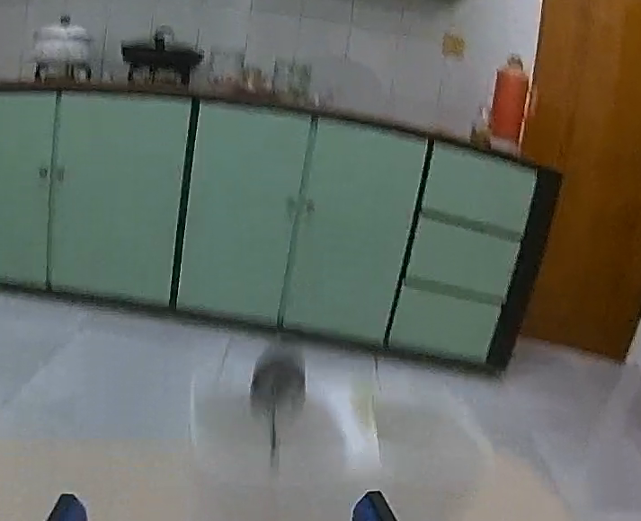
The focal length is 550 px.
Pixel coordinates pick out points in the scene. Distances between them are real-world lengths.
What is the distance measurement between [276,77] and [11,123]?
2.951 feet

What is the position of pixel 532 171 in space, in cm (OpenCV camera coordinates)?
(69.1, -30.7, 168.9)

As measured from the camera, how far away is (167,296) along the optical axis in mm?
1806

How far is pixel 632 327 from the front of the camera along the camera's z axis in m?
2.427

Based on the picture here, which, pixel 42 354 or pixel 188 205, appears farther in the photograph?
pixel 188 205

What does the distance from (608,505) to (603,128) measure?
1590mm

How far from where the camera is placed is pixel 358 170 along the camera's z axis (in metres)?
1.695

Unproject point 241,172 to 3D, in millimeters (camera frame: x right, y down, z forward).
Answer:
(-238, -275, 1695)

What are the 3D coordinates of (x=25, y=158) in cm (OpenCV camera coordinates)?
(-97.1, -38.2, 166.0)

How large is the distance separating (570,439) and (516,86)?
1184 millimetres

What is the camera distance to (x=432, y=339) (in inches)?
72.73

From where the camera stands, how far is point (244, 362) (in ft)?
5.413

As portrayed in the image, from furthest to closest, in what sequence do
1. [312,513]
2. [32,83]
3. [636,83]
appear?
[636,83], [32,83], [312,513]

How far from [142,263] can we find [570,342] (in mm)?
1955

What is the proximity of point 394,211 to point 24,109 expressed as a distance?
125.5 cm

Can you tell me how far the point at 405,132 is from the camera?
1662 mm

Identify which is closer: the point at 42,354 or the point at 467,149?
the point at 42,354

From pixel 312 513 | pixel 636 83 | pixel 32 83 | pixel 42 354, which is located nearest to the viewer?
pixel 312 513

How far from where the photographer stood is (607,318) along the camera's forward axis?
2416mm

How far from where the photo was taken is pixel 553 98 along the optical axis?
214.6 cm

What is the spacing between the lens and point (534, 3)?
203.5cm

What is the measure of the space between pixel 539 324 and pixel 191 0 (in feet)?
6.707

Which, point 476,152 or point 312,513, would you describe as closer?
point 312,513
